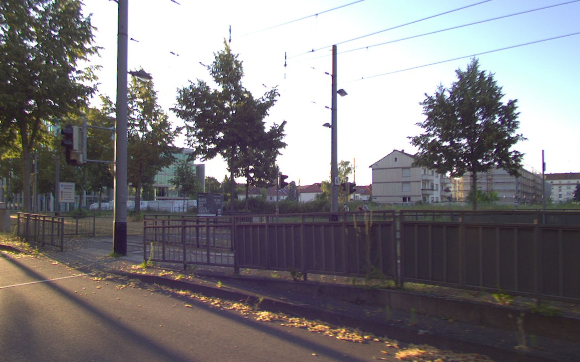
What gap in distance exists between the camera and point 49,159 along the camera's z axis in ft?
138

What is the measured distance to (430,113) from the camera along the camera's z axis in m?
26.4

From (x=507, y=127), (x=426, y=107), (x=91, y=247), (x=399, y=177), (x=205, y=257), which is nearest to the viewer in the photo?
(x=205, y=257)

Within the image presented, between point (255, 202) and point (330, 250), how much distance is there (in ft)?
155

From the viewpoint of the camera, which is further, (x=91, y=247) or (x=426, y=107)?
(x=426, y=107)

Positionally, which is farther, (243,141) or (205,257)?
(243,141)

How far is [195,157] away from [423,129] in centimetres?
1536

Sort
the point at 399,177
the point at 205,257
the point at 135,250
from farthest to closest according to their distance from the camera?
the point at 399,177 → the point at 135,250 → the point at 205,257

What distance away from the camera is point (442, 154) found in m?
29.5

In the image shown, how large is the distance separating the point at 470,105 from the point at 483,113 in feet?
2.86

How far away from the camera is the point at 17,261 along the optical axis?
32.1 ft

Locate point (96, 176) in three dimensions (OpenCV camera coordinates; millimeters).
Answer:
(-29114, -660, 58195)

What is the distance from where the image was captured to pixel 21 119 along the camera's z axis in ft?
45.9

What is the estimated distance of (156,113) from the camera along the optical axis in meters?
28.2

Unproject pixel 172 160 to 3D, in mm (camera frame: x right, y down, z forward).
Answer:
(-8924, -1545, 29860)

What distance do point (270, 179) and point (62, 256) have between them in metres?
27.4

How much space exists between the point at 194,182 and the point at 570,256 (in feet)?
140

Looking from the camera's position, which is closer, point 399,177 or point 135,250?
point 135,250

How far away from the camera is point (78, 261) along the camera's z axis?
9.72m

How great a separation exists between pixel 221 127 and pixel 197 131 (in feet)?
4.50

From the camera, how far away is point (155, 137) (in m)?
27.4

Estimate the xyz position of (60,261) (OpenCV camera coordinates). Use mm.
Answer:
(-5836, 1974, 9712)

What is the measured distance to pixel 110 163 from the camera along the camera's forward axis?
10.1m
